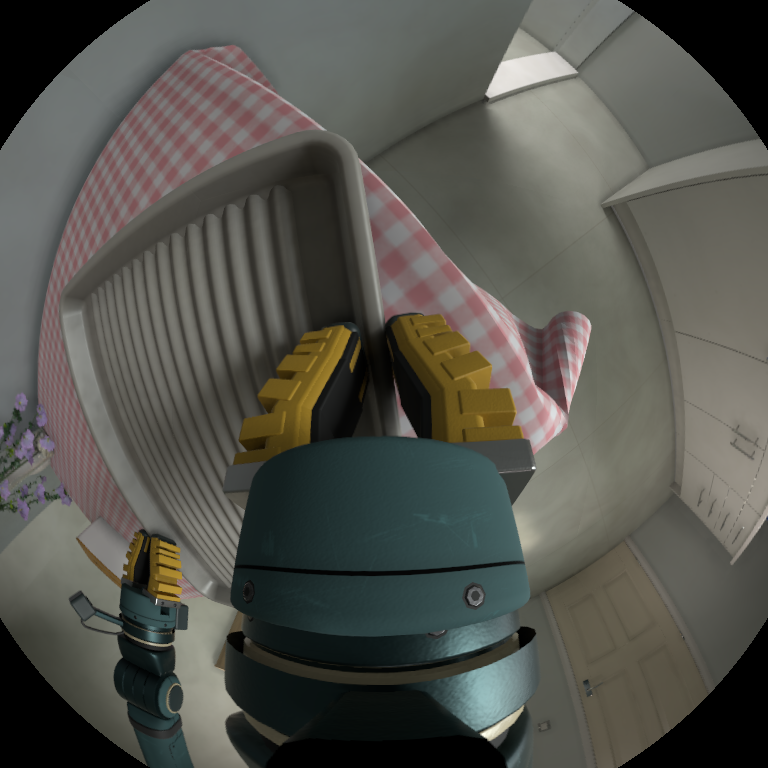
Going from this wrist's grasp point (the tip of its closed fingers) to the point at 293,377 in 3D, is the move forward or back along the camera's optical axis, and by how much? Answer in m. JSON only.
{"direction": "back", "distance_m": 0.027}

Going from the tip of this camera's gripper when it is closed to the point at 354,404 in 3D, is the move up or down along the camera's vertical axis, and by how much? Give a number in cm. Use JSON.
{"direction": "down", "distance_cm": 1.8}

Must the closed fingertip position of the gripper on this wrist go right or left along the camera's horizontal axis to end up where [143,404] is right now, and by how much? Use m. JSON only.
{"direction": "left", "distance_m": 0.197}

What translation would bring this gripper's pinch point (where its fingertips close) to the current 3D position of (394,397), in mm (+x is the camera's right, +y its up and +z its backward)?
(8, -16, -6)

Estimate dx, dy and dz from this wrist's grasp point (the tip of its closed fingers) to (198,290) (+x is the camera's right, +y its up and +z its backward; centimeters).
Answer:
(-11.1, 4.8, -1.5)

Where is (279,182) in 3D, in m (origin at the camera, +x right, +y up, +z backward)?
(-0.057, 0.109, -0.111)

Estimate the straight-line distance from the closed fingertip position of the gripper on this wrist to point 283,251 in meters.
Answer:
0.079

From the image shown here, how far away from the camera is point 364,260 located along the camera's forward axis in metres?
0.104

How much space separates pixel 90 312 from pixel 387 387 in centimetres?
28.9

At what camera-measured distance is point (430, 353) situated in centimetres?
8.9

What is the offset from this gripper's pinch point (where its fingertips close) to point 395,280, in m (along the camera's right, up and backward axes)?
(0.011, 0.057, -0.048)

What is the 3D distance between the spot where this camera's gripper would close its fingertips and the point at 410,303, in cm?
7.1

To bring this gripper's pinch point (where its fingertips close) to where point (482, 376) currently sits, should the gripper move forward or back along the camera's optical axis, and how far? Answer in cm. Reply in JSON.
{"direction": "back", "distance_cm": 3.6}

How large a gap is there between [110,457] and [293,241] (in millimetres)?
279

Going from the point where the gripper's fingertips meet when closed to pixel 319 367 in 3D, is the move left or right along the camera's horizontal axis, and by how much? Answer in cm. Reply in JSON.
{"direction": "left", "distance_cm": 1.9}

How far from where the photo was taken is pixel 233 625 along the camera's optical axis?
135.4 centimetres

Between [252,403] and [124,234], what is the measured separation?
0.492 feet

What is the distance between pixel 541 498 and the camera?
114.5 cm

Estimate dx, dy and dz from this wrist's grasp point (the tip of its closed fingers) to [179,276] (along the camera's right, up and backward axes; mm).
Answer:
(-129, 59, -12)

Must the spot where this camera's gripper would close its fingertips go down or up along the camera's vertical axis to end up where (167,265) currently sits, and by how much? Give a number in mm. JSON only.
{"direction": "up", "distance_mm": 70}
